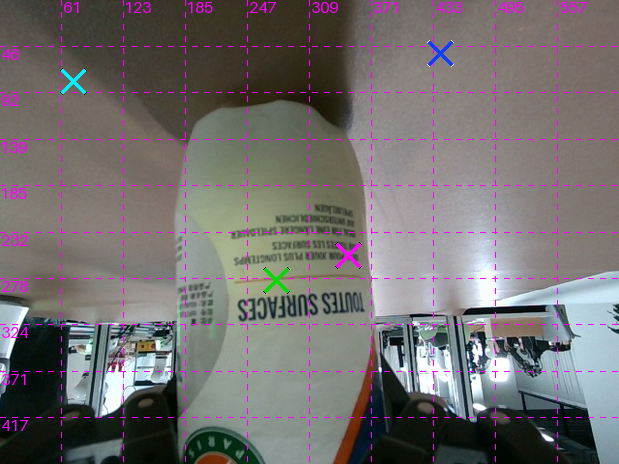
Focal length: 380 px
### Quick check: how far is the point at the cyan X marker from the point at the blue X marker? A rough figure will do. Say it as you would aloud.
twelve centimetres

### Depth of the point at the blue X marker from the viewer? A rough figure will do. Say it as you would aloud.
twelve centimetres

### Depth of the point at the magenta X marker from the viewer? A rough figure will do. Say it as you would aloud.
twelve centimetres

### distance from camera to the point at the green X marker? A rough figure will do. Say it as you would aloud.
eleven centimetres

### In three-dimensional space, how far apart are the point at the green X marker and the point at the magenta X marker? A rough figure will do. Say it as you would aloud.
three centimetres

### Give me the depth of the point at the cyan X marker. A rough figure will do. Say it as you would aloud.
twelve centimetres

